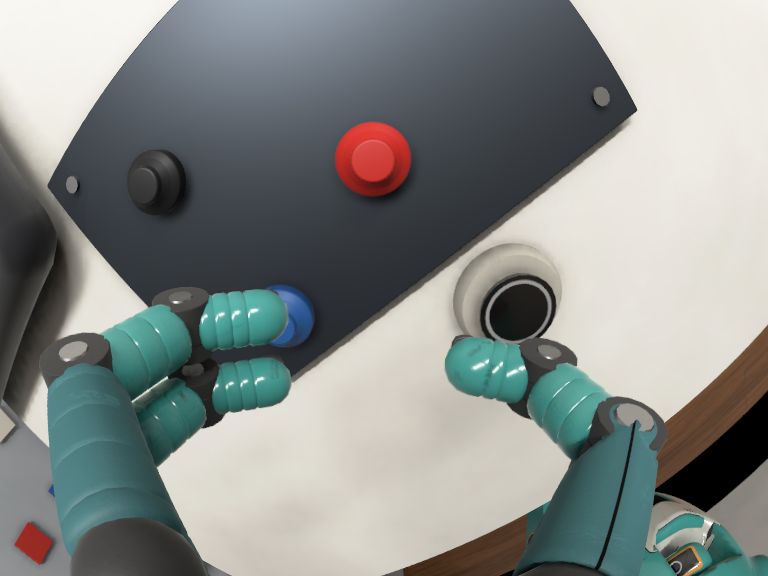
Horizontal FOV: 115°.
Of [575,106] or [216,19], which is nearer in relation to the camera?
[216,19]

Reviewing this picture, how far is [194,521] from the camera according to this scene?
0.465 m

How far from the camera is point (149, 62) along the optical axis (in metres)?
0.223

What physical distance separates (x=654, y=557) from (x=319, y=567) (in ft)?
1.793

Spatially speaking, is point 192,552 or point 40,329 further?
point 40,329

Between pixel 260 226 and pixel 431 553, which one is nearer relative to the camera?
pixel 260 226

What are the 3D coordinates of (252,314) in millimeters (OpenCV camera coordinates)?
(-34, 7, 96)

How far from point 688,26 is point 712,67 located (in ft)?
0.161

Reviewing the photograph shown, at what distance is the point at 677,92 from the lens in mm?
251

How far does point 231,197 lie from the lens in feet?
0.886

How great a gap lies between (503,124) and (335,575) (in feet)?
2.267

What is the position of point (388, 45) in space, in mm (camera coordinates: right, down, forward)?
(3, -169, 231)

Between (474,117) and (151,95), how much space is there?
0.813 feet

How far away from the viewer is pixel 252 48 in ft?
0.745

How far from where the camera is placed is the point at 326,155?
261 millimetres

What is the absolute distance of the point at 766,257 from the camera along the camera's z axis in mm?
317

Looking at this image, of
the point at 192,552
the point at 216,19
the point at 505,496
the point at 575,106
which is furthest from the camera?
the point at 505,496

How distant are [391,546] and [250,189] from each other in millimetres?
519

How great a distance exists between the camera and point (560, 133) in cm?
25.5

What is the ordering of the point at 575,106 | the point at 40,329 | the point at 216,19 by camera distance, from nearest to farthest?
the point at 216,19, the point at 575,106, the point at 40,329

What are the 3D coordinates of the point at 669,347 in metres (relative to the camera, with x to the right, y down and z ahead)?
(0.334, 0.070, 0.359)

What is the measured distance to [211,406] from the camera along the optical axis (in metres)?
0.099

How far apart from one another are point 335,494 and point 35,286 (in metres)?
0.411
